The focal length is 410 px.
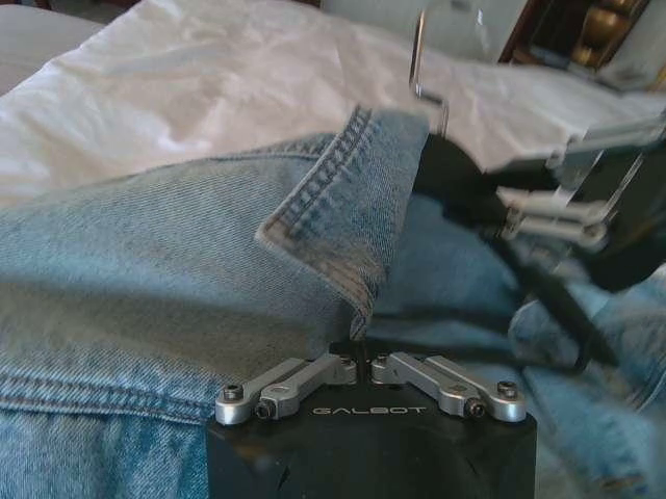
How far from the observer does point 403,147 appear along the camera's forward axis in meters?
0.222

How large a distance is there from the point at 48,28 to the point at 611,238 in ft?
4.599

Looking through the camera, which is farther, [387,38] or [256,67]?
[387,38]

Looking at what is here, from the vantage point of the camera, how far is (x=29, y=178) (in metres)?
0.366

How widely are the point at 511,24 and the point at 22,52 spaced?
11.324 ft

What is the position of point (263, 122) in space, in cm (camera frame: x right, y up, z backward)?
(-9.9, 18.6, -57.4)

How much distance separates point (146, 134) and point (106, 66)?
204mm

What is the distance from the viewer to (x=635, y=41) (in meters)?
2.172

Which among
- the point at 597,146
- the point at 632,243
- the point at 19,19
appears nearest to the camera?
the point at 632,243

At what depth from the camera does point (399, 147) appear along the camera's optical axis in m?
0.220

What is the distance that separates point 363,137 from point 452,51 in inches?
142.85

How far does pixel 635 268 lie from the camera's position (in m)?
0.168

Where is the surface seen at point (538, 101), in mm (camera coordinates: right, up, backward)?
(589, 445, -1176)

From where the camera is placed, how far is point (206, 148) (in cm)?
48.6

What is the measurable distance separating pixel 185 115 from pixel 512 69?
4.257 feet

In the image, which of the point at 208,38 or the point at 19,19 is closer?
the point at 208,38

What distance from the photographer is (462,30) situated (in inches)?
128.80

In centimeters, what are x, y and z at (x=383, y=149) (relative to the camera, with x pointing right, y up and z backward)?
(2.5, 5.5, -21.3)

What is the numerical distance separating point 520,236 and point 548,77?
1.350m

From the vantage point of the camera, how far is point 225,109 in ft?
1.911

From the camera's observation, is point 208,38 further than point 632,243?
Yes

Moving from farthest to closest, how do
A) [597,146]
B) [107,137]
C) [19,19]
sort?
[19,19]
[107,137]
[597,146]

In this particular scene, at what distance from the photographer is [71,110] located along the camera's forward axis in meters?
0.457
